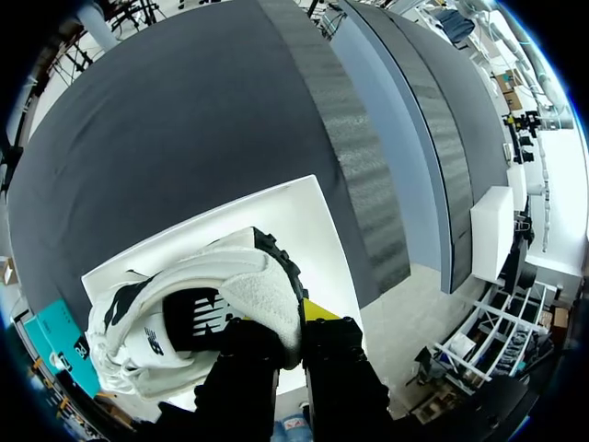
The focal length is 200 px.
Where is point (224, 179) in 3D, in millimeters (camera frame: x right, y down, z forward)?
(-121, -82, 322)

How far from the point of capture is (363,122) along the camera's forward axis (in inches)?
14.76

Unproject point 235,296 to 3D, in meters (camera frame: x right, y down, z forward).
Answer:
(-0.026, 0.032, 0.083)

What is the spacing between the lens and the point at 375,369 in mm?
1514

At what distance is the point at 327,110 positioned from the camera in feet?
1.161

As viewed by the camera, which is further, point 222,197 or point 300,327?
point 222,197

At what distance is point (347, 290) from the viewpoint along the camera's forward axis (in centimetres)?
23.8

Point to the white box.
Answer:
(304, 222)

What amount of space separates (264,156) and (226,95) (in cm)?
15.6

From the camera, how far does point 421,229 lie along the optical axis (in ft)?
1.897

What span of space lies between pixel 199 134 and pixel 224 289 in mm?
327

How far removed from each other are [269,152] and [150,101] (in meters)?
0.298

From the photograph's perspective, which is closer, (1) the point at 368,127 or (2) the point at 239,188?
(2) the point at 239,188

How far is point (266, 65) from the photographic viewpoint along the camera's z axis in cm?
31.3

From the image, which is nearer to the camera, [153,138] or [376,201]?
[153,138]

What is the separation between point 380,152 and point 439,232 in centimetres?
39.5

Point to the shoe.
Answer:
[198, 314]

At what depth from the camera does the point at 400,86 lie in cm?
43.3

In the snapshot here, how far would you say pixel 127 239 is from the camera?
284 mm
